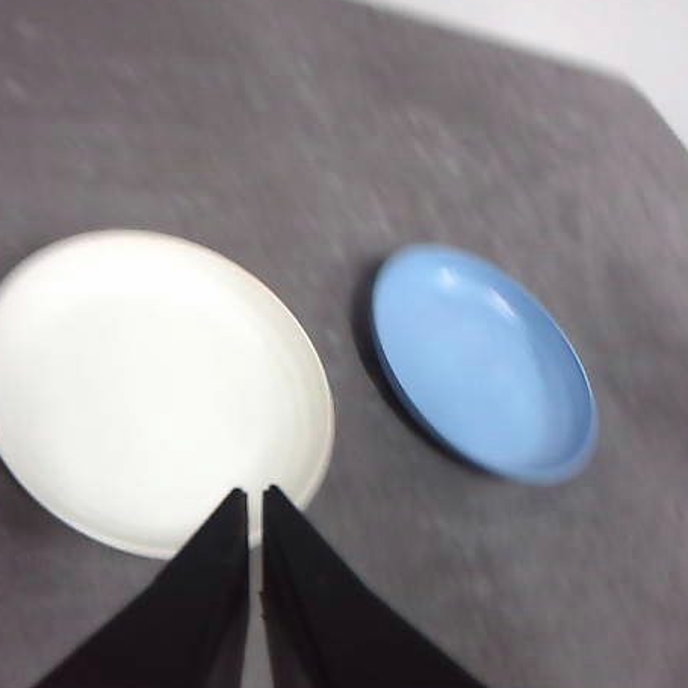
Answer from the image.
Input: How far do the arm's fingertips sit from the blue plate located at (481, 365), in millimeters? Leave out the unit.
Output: 448
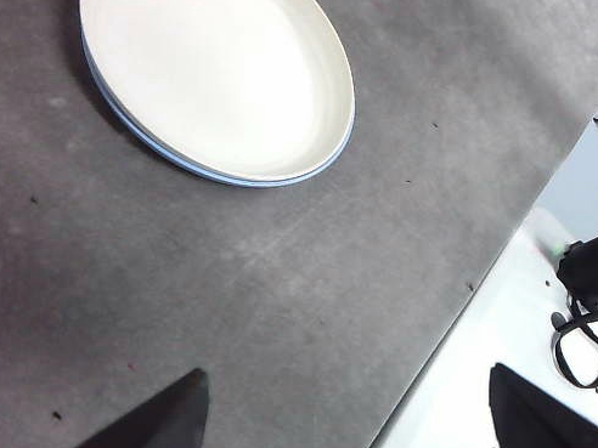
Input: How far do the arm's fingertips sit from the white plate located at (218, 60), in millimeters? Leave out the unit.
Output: 354
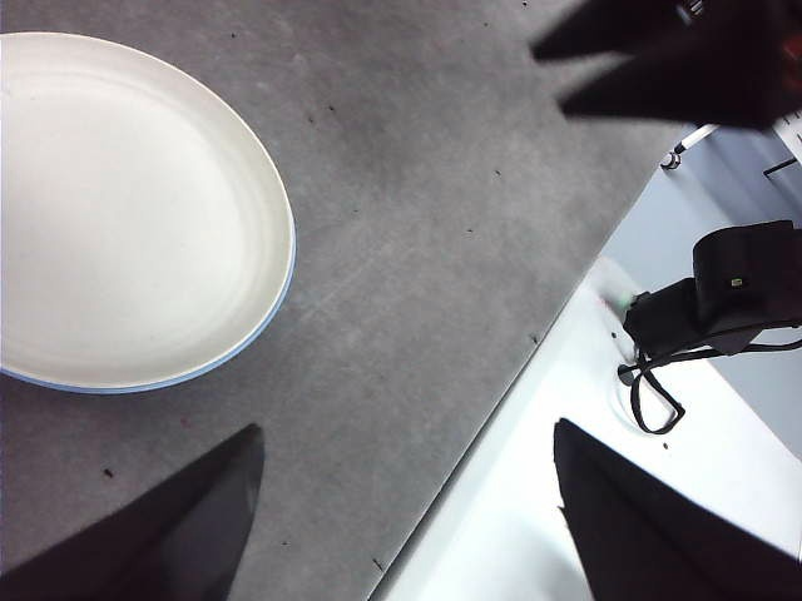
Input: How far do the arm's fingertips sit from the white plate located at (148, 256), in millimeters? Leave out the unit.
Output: 253
